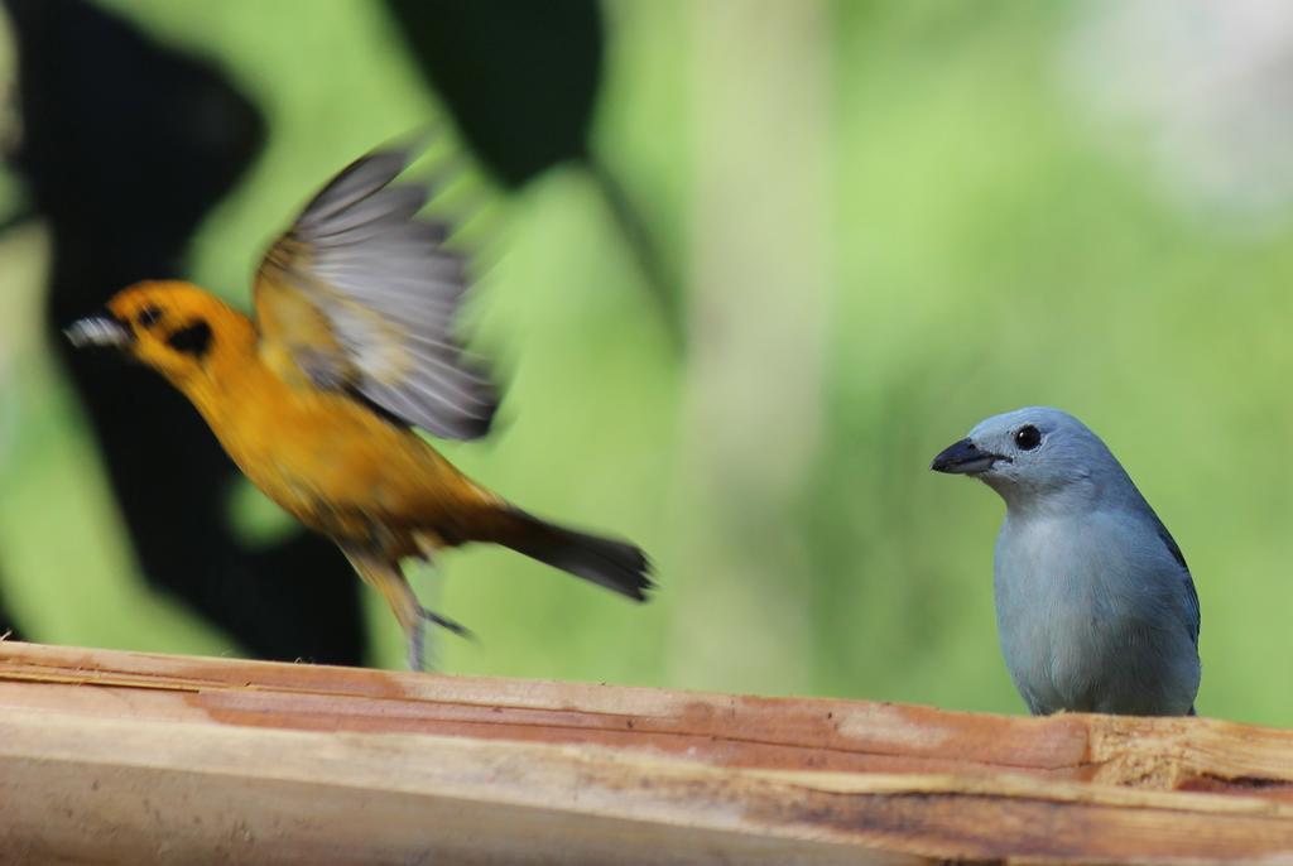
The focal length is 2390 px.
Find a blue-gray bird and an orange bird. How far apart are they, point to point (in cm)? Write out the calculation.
Blue-gray bird: pixel (1082, 573), depth ≈ 52.6 cm
Orange bird: pixel (352, 388), depth ≈ 53.2 cm
Gap across the image ≈ 16.7 cm
Depth gap = 53.2 − 52.6 = 0.6 cm
Distance = √(gap across the image² + depth gap²) = √(16.7² + 0.6²) = 16.7 cm
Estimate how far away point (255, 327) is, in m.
0.533
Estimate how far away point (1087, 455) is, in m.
0.546
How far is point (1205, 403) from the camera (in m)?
0.689
